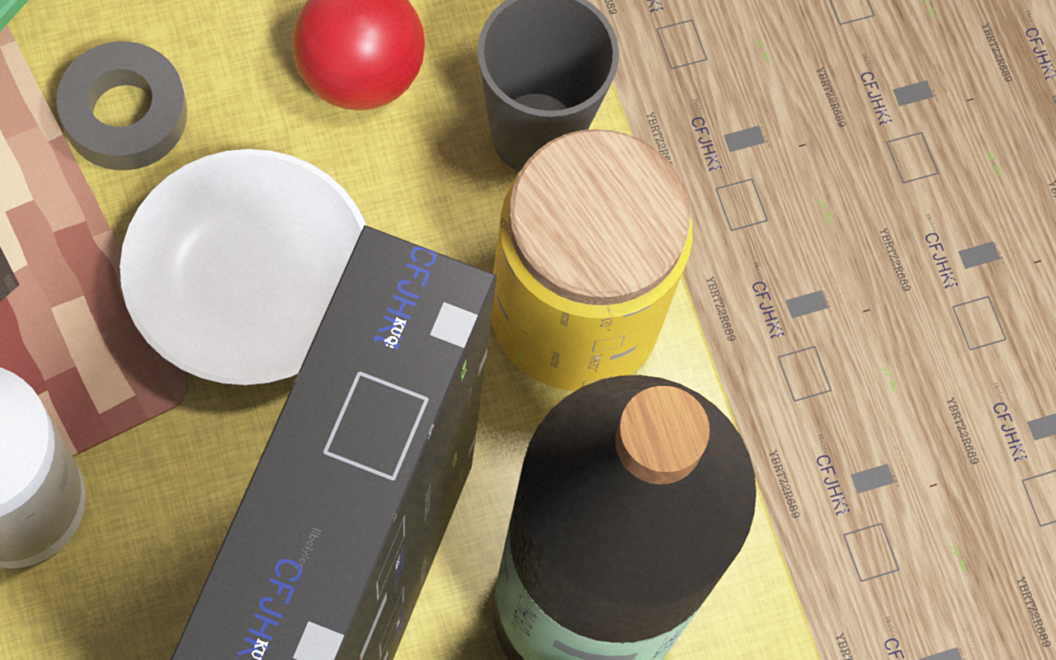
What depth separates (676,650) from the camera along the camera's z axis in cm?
97.3

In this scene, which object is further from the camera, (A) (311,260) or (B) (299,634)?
(A) (311,260)

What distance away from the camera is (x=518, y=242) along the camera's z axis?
893 mm

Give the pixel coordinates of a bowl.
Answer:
(238, 263)

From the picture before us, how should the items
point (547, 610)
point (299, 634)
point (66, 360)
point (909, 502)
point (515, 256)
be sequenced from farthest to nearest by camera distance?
point (909, 502) → point (66, 360) → point (515, 256) → point (547, 610) → point (299, 634)

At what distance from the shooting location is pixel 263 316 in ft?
3.31

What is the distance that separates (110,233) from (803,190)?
1.18m

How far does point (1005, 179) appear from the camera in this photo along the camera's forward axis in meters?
2.11

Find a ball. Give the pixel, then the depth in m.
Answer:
(358, 50), 0.997 m

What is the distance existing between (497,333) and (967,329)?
3.741ft

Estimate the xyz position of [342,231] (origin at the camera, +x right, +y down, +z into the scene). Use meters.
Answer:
(-0.092, -0.049, 1.013)

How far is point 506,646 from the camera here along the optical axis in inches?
37.41

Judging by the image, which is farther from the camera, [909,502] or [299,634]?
[909,502]

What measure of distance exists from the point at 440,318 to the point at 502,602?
0.21 meters

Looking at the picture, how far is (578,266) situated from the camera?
88.9 cm

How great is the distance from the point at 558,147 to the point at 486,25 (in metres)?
0.10

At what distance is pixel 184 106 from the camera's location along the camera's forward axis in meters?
1.03

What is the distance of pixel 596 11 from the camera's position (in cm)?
97.7

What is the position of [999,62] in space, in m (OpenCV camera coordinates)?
(0.496, -0.282, 2.151)
